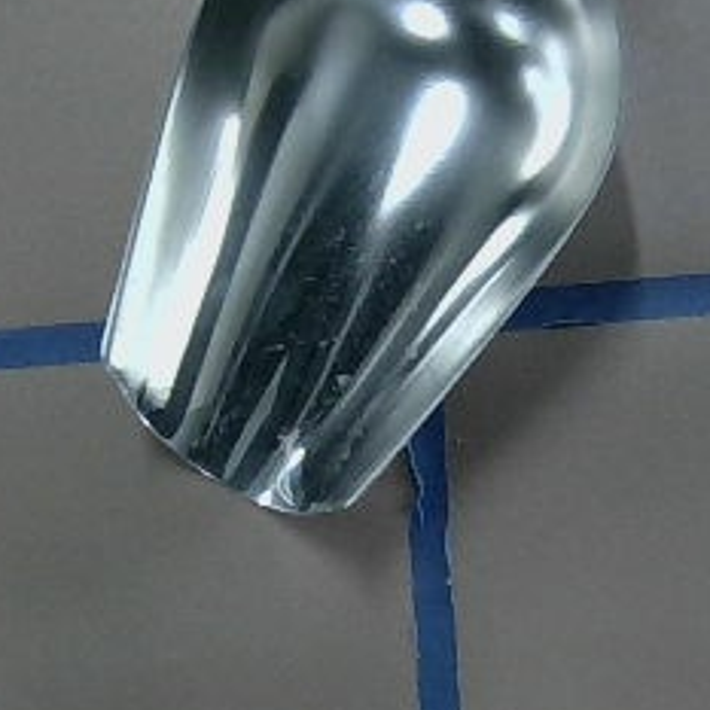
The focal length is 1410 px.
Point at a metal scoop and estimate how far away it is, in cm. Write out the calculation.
Position in the image: (388, 138)
Edges: (181, 78), (586, 204)
Span in the image = √((586 − 181)² + (204 − 78)²) = 424 px
Physical span ≈ 9.4 cm
Distance from the camera = focal length × physical span / span in the image = 1410 × 9.4 / 424 = 31.3 cm
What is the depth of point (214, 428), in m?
0.334
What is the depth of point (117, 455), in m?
0.348
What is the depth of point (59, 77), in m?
0.353
